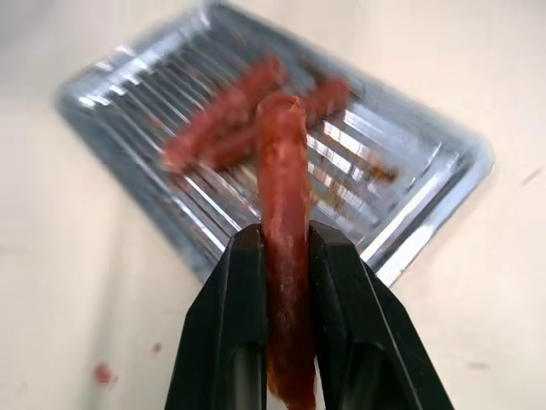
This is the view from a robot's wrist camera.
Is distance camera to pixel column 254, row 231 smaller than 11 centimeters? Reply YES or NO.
YES
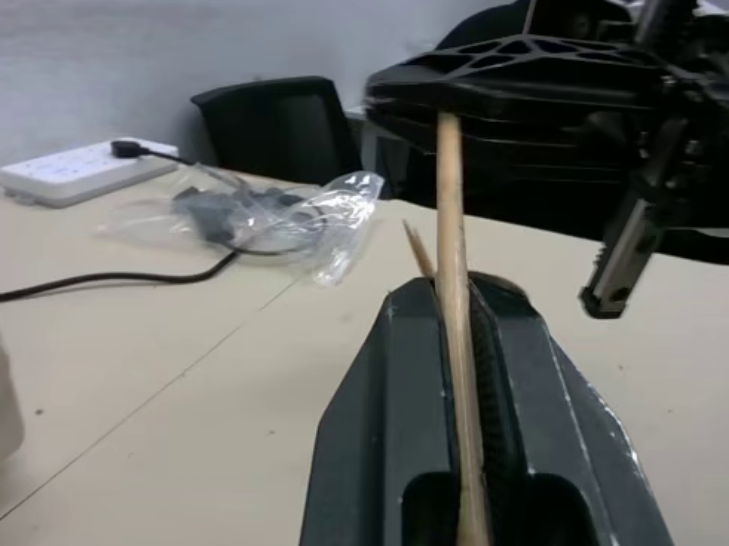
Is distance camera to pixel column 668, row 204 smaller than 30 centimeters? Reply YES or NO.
YES
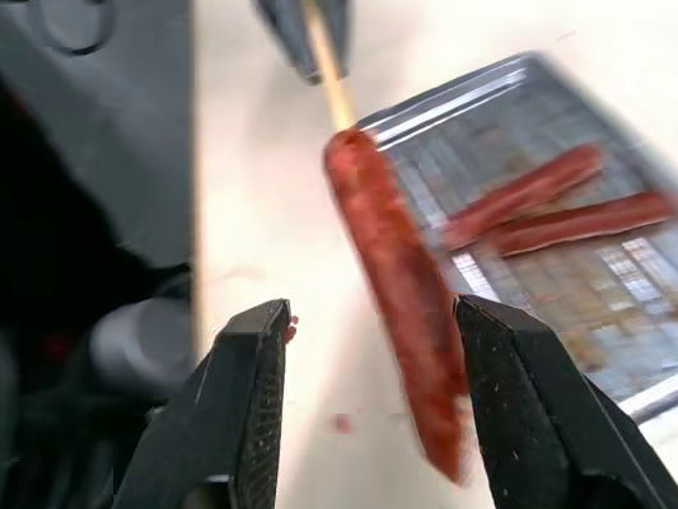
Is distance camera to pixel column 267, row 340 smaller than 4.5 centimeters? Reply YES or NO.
NO
